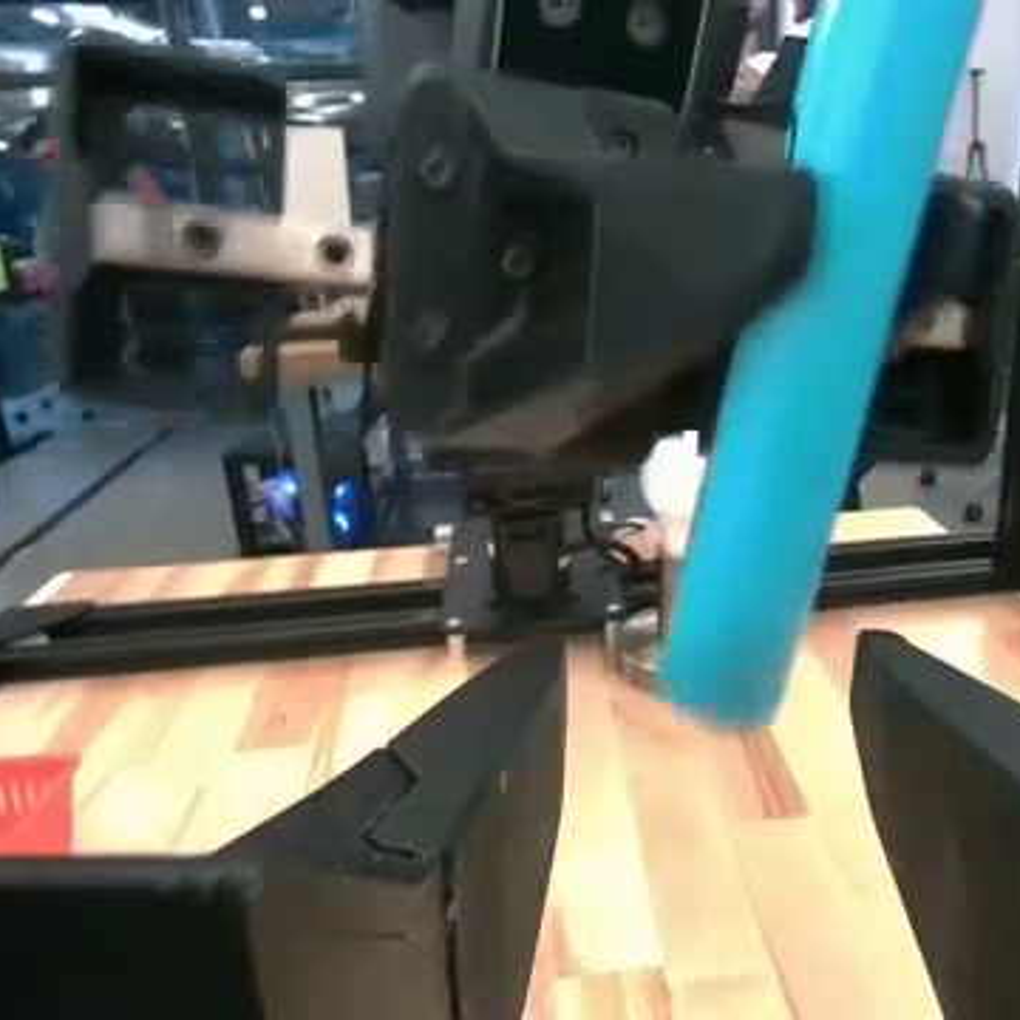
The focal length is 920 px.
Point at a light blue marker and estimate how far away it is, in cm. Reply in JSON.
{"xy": [888, 46], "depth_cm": 9.4}
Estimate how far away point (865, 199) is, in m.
0.10
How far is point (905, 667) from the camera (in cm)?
9.4
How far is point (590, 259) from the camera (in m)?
0.12
